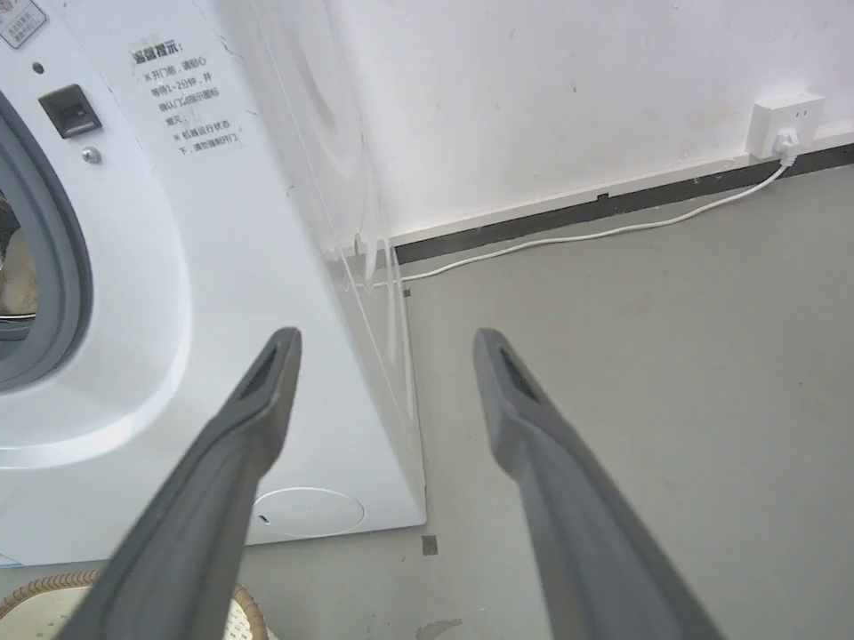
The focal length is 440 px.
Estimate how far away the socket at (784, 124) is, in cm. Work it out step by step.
Actual size ≈ 10.7 cm
Opposite edges: (749, 130), (820, 119)
Size in pixels = sqrt((820 - 749)^2 + (130 - 119)^2) = 72 px
Distance = focal length * actual size / size in pixels = 440 * 10.7 / 72 = 65.4 cm
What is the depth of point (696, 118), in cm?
70.0
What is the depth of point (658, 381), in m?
0.546
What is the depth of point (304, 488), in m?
0.408
